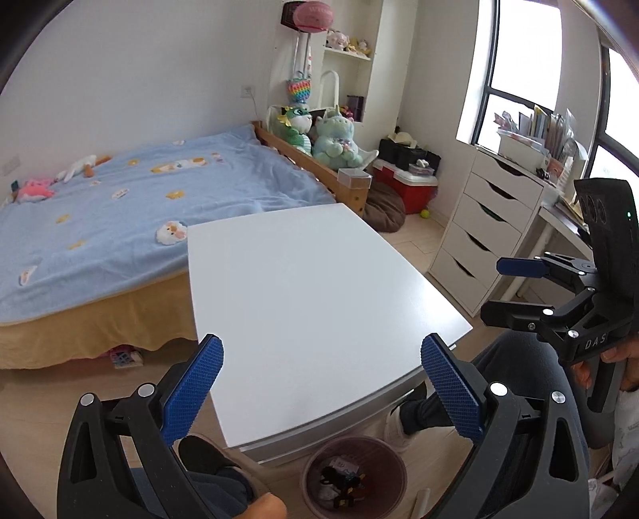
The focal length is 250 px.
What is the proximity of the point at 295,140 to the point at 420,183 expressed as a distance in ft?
2.911

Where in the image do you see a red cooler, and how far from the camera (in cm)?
[411, 188], 152.1 cm

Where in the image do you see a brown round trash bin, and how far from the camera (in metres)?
(354, 475), 0.454 metres

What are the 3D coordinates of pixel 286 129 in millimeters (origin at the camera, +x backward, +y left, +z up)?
(-1112, 185, 730)

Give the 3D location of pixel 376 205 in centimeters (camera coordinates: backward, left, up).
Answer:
(-152.3, -34.3, 42.5)

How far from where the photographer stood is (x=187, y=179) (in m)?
0.798

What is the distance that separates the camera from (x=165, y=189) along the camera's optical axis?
28.48 inches

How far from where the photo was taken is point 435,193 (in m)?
1.644

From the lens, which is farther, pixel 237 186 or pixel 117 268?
pixel 237 186

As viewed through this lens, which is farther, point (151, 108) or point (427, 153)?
point (427, 153)

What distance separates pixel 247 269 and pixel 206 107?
1367 mm

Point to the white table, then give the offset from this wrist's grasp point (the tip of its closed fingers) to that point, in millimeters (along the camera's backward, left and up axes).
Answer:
(304, 288), offset (-204, 25, 11)

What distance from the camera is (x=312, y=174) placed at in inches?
28.25

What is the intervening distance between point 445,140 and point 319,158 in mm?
987

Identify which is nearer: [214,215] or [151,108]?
[214,215]

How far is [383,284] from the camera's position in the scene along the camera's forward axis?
360 millimetres

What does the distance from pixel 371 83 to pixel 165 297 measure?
1.684m

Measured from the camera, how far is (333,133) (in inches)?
47.63

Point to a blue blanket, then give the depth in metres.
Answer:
[132,208], 0.598 metres

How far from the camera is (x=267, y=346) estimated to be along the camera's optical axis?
0.259 m

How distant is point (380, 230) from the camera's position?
4.752 ft
